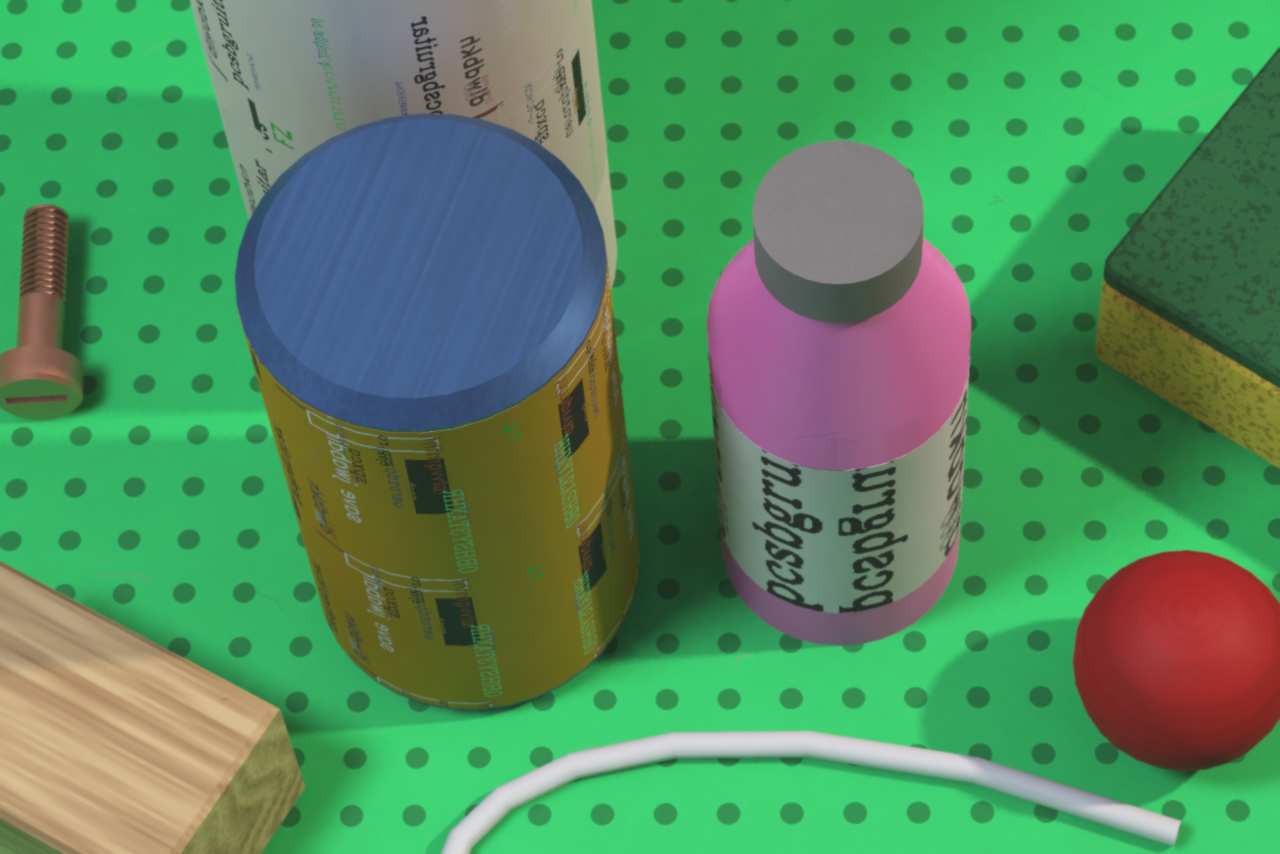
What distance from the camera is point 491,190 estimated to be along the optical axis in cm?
64.0

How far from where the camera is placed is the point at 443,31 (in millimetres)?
646

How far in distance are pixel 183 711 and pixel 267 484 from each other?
0.266 feet

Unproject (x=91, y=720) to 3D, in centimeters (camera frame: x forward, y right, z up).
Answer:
(68.4, -10.4, -5.6)

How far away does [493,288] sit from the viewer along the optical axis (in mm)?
630

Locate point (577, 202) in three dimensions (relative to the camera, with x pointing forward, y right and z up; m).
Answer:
(0.639, -0.011, 0.040)

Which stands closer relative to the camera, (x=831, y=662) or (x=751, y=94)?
(x=831, y=662)

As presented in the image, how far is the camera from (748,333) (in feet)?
2.136

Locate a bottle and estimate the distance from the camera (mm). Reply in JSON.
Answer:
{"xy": [839, 400], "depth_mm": 648}

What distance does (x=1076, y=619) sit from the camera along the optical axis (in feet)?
2.389

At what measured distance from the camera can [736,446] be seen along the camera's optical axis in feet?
2.218

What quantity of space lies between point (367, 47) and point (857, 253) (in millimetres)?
96

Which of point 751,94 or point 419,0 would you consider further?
point 751,94

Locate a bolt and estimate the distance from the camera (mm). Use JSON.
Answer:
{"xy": [38, 350], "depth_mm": 750}

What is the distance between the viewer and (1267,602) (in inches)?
27.09

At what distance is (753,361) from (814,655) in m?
0.096

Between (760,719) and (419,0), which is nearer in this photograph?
(419,0)

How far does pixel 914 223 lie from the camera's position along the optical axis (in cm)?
63.0

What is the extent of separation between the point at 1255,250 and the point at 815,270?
137 millimetres
